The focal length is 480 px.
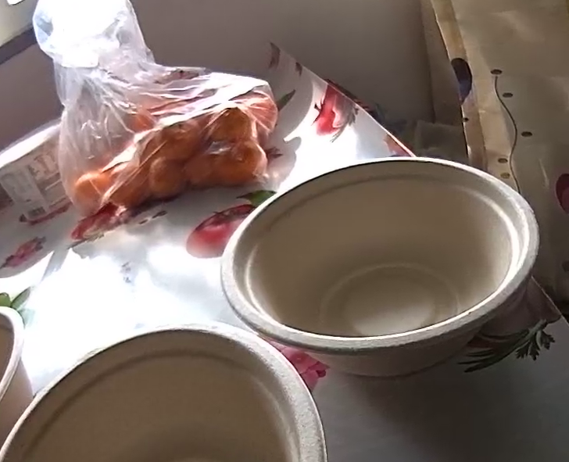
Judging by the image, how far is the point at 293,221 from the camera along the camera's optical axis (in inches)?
9.47

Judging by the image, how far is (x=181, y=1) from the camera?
0.60 m

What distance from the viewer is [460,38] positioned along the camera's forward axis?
40.1 centimetres

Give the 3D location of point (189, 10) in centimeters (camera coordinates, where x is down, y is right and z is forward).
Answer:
(-30.8, -12.8, 60.3)

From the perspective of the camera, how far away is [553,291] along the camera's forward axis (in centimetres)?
40.3

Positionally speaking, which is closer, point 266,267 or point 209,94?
point 266,267

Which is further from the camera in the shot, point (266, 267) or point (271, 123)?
point (271, 123)

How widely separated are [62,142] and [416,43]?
48.1 cm

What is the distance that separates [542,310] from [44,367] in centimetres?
28.2

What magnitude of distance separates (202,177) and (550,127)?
0.992 ft

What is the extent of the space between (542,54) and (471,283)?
0.27 metres

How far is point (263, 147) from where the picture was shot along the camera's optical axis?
0.42m

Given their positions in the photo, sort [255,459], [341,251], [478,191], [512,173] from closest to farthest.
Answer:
[255,459], [478,191], [341,251], [512,173]

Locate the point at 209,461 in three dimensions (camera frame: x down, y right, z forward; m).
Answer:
(0.088, -0.030, 0.169)

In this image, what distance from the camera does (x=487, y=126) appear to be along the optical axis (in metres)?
0.41

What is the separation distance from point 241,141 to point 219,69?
298 mm

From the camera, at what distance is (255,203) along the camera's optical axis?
364 mm

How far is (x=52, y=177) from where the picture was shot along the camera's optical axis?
494 millimetres

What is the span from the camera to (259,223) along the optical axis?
9.07 inches

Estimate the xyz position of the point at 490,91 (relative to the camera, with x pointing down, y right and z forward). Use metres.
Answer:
(-0.136, 0.180, 0.399)

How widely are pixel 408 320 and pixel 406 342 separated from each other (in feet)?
0.23

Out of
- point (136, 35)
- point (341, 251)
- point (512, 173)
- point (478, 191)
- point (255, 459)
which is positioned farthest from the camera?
point (512, 173)

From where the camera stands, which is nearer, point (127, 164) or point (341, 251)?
point (341, 251)
